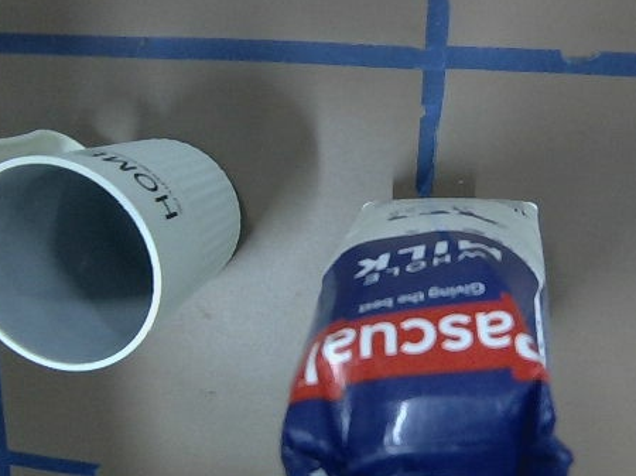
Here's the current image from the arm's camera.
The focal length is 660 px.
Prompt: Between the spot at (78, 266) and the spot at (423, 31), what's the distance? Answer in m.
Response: I get 0.191m.

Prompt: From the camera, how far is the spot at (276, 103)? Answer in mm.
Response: I'd say 314mm.

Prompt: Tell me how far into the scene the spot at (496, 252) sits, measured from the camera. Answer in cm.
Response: 16.7cm.

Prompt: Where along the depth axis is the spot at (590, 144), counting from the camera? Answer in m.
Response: About 0.286m.

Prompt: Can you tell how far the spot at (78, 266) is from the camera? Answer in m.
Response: Its depth is about 0.315m.

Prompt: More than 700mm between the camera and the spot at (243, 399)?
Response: No.

